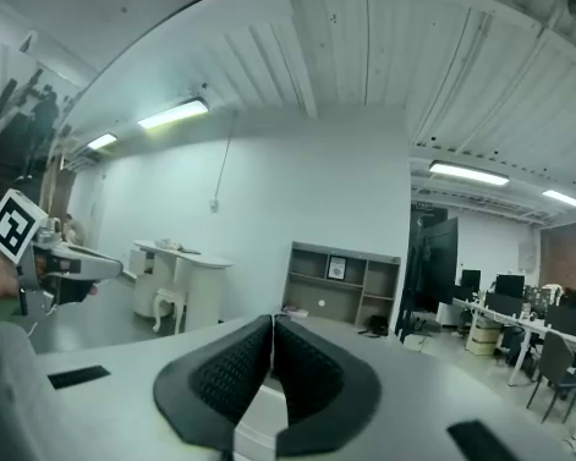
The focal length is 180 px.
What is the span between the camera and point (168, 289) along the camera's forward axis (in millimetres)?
1439

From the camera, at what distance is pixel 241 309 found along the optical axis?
5.634ft

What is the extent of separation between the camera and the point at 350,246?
1545 millimetres

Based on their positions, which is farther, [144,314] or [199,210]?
[199,210]

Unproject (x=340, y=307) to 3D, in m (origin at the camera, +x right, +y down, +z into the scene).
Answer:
(0.449, 0.652, 1.483)

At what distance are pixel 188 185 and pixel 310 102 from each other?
5.847ft

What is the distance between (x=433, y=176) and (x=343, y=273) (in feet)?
8.62

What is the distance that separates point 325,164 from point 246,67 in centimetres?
130.6

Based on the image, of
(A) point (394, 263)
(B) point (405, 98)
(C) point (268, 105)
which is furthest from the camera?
(C) point (268, 105)

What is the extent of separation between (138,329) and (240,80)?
2.68m

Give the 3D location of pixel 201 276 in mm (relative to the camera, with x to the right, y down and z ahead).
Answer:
(-691, 377, 1364)

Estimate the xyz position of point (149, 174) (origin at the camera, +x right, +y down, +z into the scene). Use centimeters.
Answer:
(-228.9, -93.4, 251.9)

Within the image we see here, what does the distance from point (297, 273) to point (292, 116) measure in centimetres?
172.0

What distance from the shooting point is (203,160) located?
2190 mm

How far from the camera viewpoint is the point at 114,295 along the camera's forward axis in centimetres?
158.3

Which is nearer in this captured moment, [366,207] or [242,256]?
[366,207]

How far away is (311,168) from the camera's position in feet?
5.76

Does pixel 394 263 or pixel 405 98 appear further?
pixel 405 98

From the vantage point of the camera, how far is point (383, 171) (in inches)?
61.24

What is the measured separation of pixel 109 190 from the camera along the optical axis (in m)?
2.96

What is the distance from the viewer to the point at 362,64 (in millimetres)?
1276

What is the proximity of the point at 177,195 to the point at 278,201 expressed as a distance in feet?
4.82

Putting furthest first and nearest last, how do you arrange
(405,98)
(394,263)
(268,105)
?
1. (268,105)
2. (405,98)
3. (394,263)
